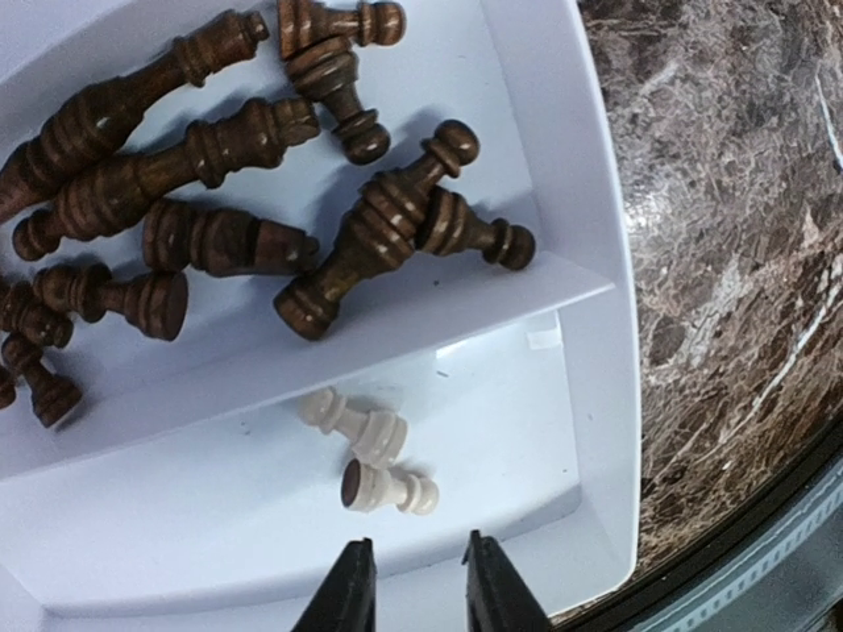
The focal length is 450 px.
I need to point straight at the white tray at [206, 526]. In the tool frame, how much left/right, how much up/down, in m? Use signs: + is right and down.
(-0.071, 0.029)
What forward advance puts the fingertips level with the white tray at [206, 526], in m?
0.027
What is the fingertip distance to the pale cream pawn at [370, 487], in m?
0.027
